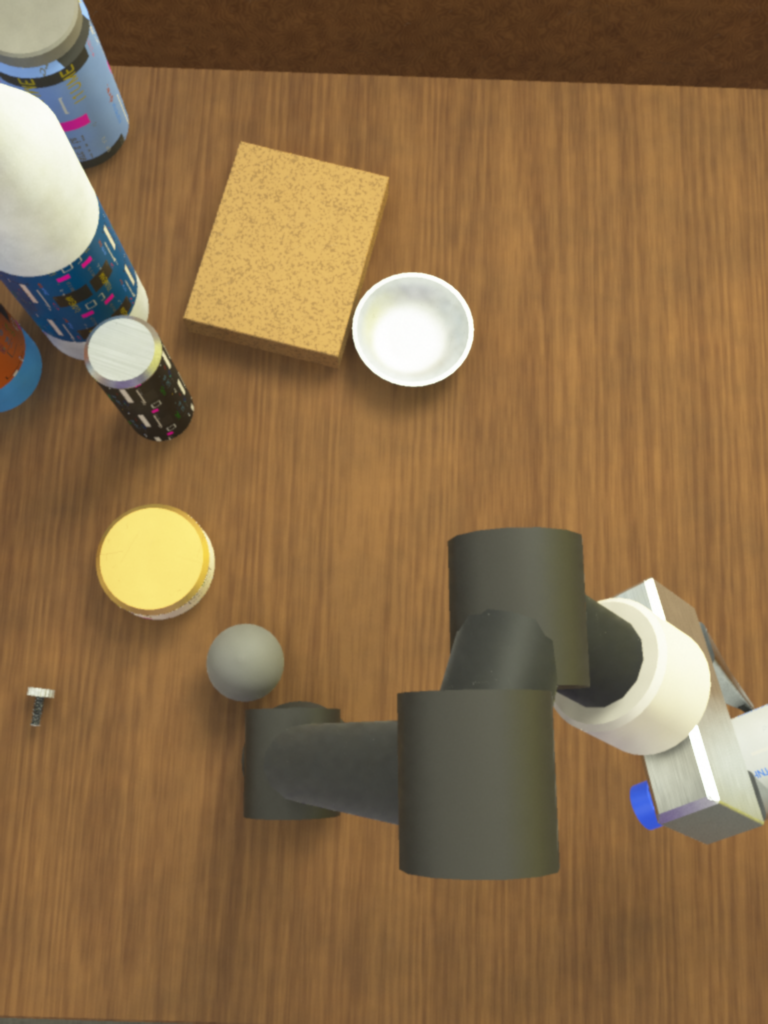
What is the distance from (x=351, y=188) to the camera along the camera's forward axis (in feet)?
2.70

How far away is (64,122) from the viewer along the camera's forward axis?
0.78 meters

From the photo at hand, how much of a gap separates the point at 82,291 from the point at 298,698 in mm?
337

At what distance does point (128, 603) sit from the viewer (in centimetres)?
74.0

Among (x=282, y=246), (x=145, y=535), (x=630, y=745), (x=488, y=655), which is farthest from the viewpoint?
(x=282, y=246)

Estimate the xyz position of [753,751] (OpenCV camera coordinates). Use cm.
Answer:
(22.1, 14.3, 59.8)

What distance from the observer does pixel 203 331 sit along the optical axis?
0.81 meters

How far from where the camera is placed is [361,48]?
1.25m

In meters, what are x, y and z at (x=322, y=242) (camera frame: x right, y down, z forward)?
(-0.050, -0.219, 0.813)

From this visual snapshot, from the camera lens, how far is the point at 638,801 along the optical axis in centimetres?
65.3

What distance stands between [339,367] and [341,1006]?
483 millimetres

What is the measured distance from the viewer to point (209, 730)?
75.5 centimetres

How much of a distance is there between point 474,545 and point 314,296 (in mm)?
414

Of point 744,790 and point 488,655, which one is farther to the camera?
point 744,790

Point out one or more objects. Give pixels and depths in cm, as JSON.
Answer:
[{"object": "bolt", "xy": [39, 702], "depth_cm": 74.5}, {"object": "ball", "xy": [245, 662], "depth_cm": 71.0}]

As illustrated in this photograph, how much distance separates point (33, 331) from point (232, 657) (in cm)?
32.9

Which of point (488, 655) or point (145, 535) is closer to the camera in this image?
point (488, 655)

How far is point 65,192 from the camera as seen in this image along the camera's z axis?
614mm
